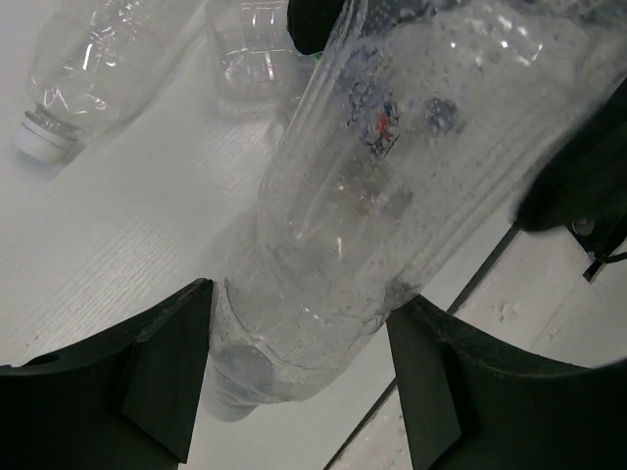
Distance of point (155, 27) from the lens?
30.2 cm.
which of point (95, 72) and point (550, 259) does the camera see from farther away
Point (550, 259).
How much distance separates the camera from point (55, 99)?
28.1 cm.
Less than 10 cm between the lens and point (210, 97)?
No.
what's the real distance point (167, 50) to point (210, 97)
4.9 cm.
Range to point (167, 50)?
30.3 cm.
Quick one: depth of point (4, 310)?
26.6 cm.
